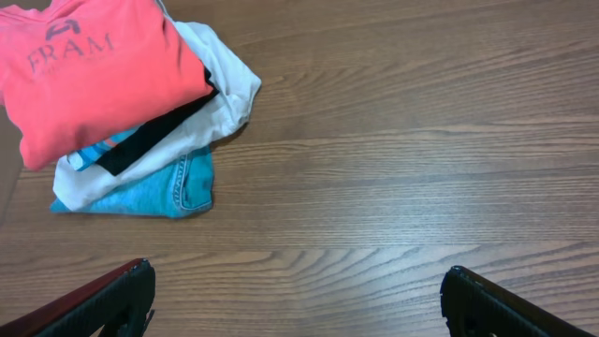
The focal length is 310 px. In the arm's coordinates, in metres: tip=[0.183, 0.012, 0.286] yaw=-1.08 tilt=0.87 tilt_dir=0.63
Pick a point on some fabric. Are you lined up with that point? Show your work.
Fabric: at (96, 64)
Going straight down, the gripper lands at: (337, 293)
Error right in the image ≈ -0.247 m
Error up in the image ≈ 0.227 m
Image right, in the arm's axes = (cos(yaw), sin(yaw)) = (cos(-1.08), sin(-1.08)) = (0.471, -0.882)
Image up, in the arm's axes = (-sin(yaw), cos(yaw)) = (0.882, 0.471)
Move = error right × image right + error up × image up = -0.247 × (0.471, -0.882) + 0.227 × (0.882, 0.471) = (0.084, 0.325) m
New position = tip + move = (0.183, 0.012) + (0.084, 0.325) = (0.267, 0.337) m
Length of the move = √(0.084² + 0.325²) = 0.336 m
Lined up (within 0.02 m)? 0.336 ≥ 0.02, so no
